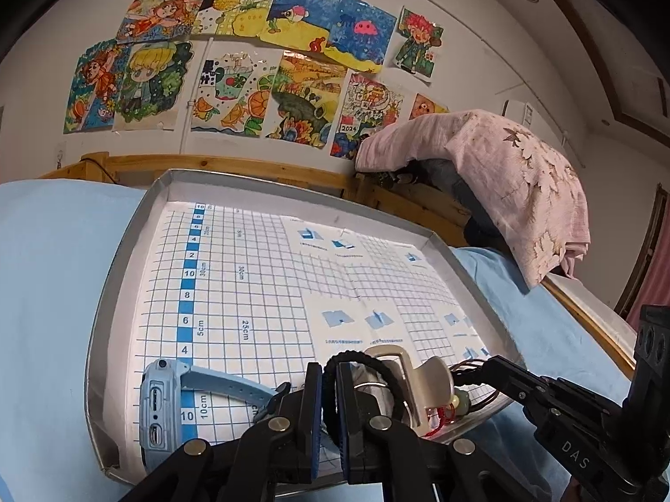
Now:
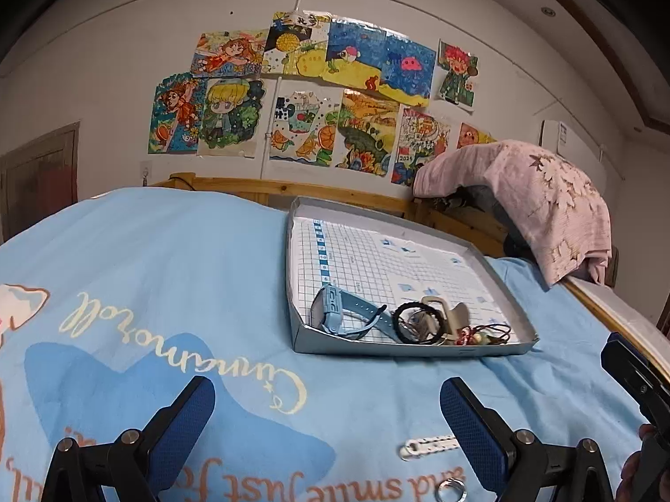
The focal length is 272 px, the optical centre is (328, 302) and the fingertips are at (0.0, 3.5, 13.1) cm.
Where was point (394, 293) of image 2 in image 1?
[314, 334]
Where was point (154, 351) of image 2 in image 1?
out of view
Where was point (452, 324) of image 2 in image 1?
[418, 396]
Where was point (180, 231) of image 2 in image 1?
out of view
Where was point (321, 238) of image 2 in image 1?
[196, 236]
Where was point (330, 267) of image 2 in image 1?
[197, 294]
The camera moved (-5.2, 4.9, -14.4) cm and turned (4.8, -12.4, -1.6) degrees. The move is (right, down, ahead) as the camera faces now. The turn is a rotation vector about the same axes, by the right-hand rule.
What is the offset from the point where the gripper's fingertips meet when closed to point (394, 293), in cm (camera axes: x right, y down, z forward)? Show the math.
Match in image 1: (314, 334)
Lens distortion: small
Without the rotation = (314, 334) rotated by (-4.8, 12.4, 1.6) degrees = (372, 358)
Disparity in y = 358 - 293 = 65 px
Pixels from centre = 358 - 302 = 56 px
Depth = (focal length * move down - pixels from centre * move ahead) / disparity = (272 * 4.9 - 56 * (-14.4)) / 65 = (1332.8 - (-806.4)) / 65 = 2139.2 / 65 = 32.9 cm
Right of the camera ≈ 8.2 cm
Down from the camera ≈ -1.1 cm
Offset = (right, down, depth) - fingertips = (8.2, -1.1, 32.9) - (0.0, 3.5, 13.1) = (8.2, -4.6, 19.8) cm
If I closed now, would that point be between the fingertips? no
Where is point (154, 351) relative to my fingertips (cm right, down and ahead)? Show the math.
Match in image 1: out of view, so can't triangulate
Estimated depth ≈ 16.0 cm
Right of the camera ≈ -12.1 cm
Down from the camera ≈ 3.4 cm
Offset = (right, down, depth) - fingertips = (-12.1, 3.4, 16.0) - (0.0, 3.5, 13.1) = (-12.1, -0.1, 2.9) cm
If I closed now, would that point be between the fingertips? no
